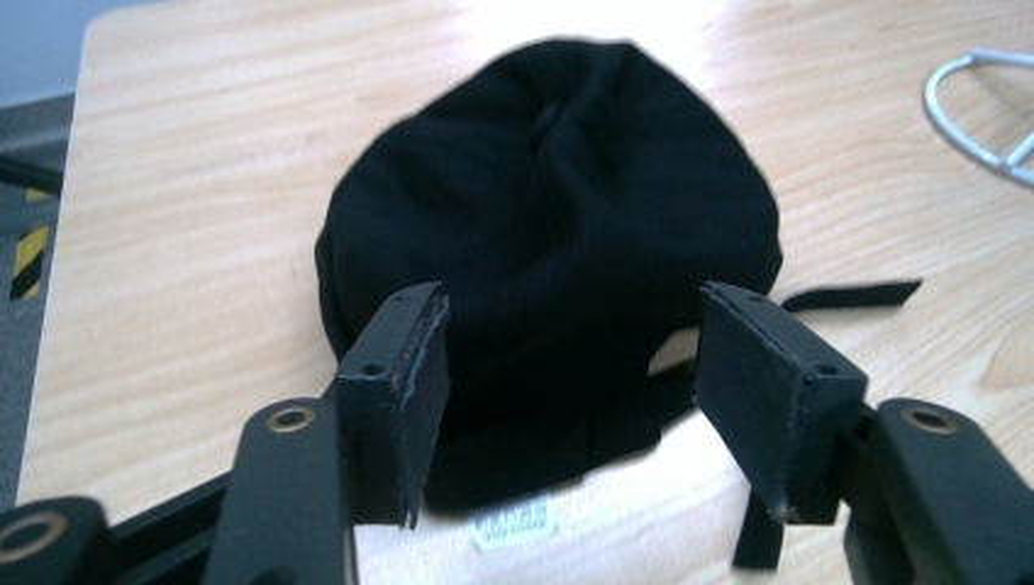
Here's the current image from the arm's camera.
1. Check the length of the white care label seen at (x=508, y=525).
3.0 cm
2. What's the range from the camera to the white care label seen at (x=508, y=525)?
18.0 cm
